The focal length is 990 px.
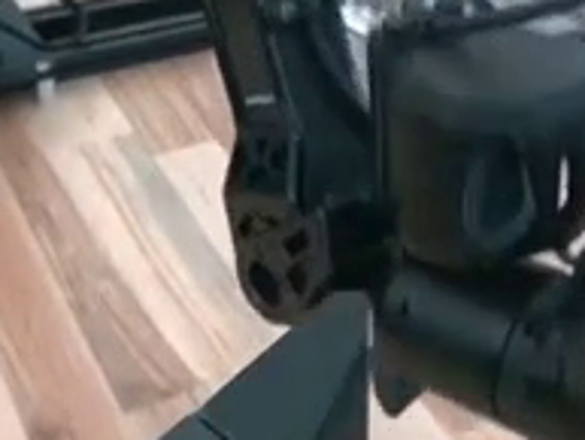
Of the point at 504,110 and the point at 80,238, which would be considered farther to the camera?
the point at 80,238

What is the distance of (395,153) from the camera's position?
11.59 inches

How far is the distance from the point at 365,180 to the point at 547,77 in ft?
0.260

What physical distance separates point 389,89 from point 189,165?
1.147 ft

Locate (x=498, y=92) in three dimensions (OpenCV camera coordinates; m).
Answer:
(0.059, -0.036, 0.275)

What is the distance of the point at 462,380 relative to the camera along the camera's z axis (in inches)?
11.88

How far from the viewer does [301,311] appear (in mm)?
349

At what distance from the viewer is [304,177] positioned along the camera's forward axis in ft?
1.079

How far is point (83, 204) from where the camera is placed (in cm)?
59.2

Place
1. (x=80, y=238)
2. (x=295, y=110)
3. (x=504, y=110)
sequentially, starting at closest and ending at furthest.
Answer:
(x=504, y=110), (x=295, y=110), (x=80, y=238)

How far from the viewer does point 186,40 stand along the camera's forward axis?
0.722m

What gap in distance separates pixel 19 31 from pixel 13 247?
17.9 centimetres

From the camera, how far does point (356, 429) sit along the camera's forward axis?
89mm

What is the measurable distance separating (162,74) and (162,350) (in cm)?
25.8

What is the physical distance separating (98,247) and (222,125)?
138 mm

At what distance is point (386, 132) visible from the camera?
0.970ft

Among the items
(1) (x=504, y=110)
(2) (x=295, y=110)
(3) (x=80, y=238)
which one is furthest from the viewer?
(3) (x=80, y=238)

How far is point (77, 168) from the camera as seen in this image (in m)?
0.617

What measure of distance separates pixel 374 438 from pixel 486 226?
0.211 m

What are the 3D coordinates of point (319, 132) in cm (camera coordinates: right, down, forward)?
(1.0, -3.0, 33.5)

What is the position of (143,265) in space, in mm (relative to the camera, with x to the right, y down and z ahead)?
(-80, 24, 555)

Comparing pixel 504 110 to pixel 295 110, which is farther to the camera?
pixel 295 110
